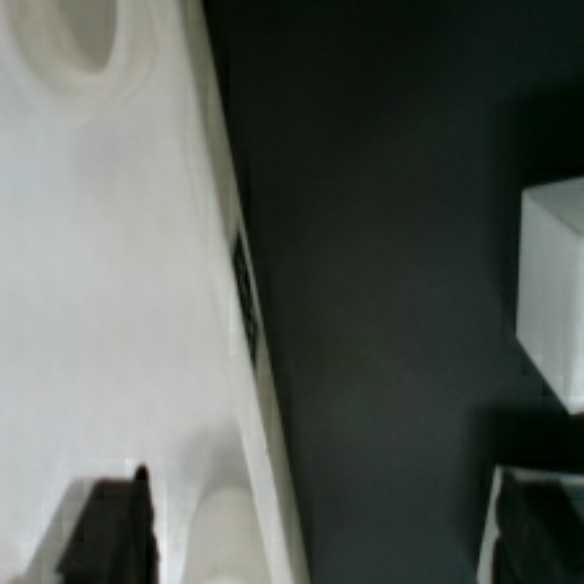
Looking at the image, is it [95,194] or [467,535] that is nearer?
[95,194]

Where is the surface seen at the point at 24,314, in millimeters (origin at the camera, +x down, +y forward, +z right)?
(5, 136, -89)

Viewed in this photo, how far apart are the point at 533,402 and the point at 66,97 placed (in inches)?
6.58

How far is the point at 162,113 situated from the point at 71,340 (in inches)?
2.16

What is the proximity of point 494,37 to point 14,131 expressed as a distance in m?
0.146

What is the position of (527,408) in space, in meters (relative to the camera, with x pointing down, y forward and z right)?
(0.025, 0.152, 0.085)

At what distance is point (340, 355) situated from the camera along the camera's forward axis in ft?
0.478

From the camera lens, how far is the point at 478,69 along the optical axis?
12.8cm

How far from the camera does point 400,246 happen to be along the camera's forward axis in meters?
0.138

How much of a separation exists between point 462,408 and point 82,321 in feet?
0.441

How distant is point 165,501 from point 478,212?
0.125 meters

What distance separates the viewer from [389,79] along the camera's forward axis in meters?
0.127

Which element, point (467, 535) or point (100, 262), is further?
point (467, 535)

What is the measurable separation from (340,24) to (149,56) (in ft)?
0.185

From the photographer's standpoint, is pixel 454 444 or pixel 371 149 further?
pixel 454 444

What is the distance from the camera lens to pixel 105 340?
0.458 feet

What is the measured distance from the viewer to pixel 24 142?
12.5 cm

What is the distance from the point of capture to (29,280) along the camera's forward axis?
0.134 meters

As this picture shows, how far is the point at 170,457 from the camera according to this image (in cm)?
15.0

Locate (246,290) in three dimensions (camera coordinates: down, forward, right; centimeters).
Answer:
(0.1, 12.8, -1.6)

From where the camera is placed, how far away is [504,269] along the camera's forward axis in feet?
0.462
